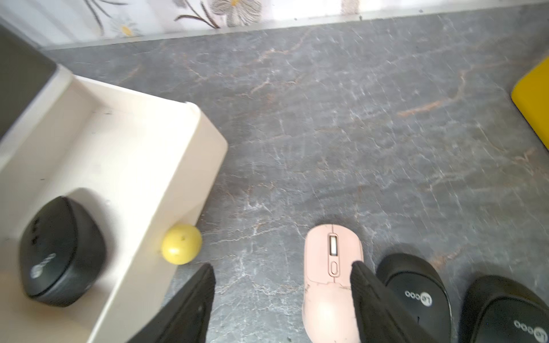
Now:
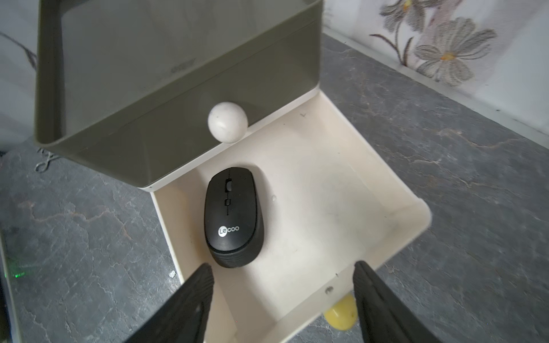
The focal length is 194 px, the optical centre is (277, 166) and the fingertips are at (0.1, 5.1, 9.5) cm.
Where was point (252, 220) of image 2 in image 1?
[71, 236]
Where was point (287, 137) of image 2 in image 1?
[101, 142]
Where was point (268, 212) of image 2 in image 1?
[106, 219]
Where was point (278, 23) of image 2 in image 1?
out of view
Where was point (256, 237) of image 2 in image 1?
[80, 248]
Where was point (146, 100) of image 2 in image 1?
out of view
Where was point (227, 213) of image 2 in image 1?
[37, 250]
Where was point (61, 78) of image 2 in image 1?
out of view
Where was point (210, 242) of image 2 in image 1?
[29, 293]
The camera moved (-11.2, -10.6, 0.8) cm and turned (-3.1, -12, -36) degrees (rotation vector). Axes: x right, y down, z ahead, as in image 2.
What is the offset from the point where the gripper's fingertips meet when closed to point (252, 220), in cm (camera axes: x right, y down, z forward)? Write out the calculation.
In image 1: (71, 236)
Lens distortion: small
With the camera's turn undone = (71, 236) rotated by (3.1, 12, 36) degrees = (143, 115)
Shift in x = 143 - 252 = -109 px
Pixels from centre = 143 - 277 = -134 px
Depth = (focal length × move right - pixels from centre × move ahead) / shift = (194 × (-11.2) - (-134) × 0.8) / (-109) = (-2172.8 - (-107.2)) / (-109) = -2065.6 / (-109) = 19.0 cm
Right of the camera ≈ -2.5 cm
Down from the camera ≈ 4.9 cm
Offset = (right, down, depth) - fingertips = (-2.5, 4.9, 19.0) - (0.1, 5.1, 9.5) = (-2.6, -0.2, 9.5) cm
Between the fingers? no
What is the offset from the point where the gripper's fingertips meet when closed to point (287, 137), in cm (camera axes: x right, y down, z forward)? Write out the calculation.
In image 1: (101, 142)
Lens distortion: small
With the camera's turn undone = (101, 142) rotated by (3.1, 12, 36) degrees = (202, 59)
Shift in x = 202 - 287 = -85 px
Pixels from centre = 202 - 277 = -75 px
Depth = (focal length × move right - pixels from centre × move ahead) / shift = (194 × (-11.2) - (-75) × 0.8) / (-85) = (-2172.8 - (-60)) / (-85) = -2112.8 / (-85) = 24.9 cm
Right of the camera ≈ 1.2 cm
Down from the camera ≈ -3.5 cm
Offset = (right, down, depth) - fingertips = (1.2, -3.5, 24.9) - (0.1, 5.1, 9.5) = (1.1, -8.6, 15.4) cm
Between the fingers? no
